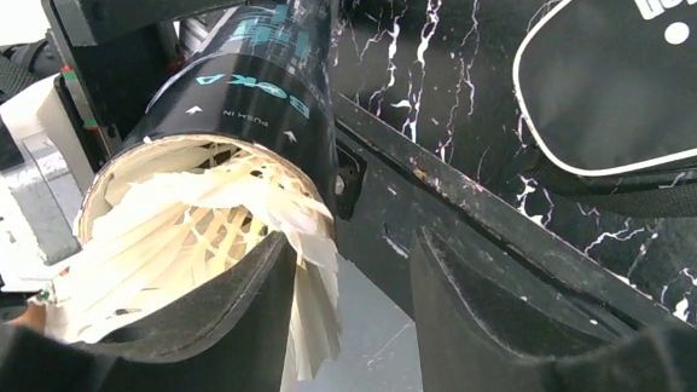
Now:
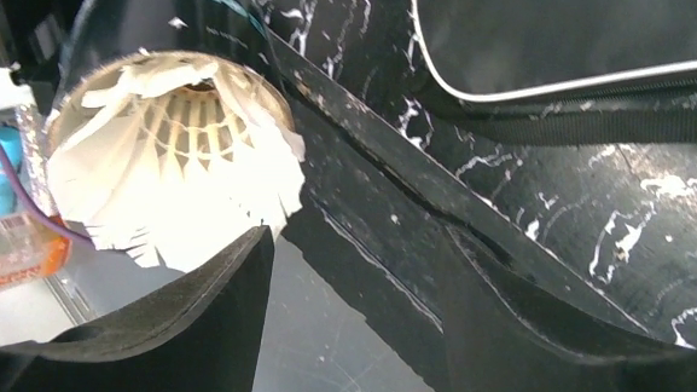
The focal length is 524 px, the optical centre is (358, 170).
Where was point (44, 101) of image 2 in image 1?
hidden
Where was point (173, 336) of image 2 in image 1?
on the gripper
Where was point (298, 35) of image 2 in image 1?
[409, 123]
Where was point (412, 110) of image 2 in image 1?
[529, 187]
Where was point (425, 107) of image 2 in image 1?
[542, 183]
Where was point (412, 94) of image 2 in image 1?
[527, 172]
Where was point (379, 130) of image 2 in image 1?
[497, 208]
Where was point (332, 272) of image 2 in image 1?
hidden
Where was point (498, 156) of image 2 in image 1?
[629, 230]
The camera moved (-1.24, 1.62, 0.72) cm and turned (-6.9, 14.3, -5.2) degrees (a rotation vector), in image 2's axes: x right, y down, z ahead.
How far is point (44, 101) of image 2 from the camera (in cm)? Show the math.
Same point in image 1: hidden, so can't triangulate
Depth by eye ≈ 24.0 cm
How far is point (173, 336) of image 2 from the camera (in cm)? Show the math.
Same point in image 1: it moves with the camera, so can't triangulate
Depth by eye ≈ 7.2 cm
